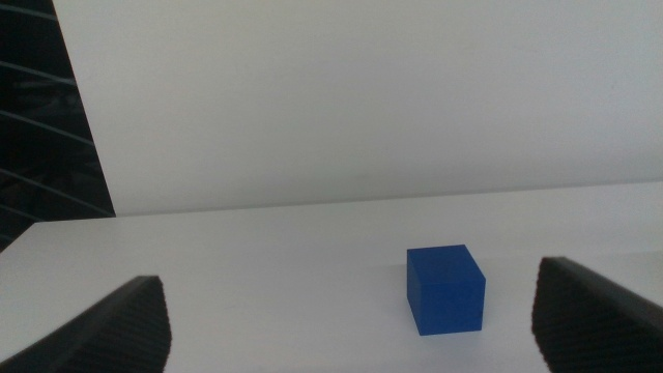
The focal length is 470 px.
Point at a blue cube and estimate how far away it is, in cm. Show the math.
Position in the image: (445, 276)
Edges: (443, 247), (450, 332)
Size in the image = √((450 − 443)² + (332 − 247)²) = 85 px
Actual size ≈ 6.7 cm
Depth = focal length × actual size ÷ size in the image = 470 × 6.7 ÷ 85 = 37.0 cm
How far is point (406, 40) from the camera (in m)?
0.56
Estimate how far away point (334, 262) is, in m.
0.48
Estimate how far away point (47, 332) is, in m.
0.41
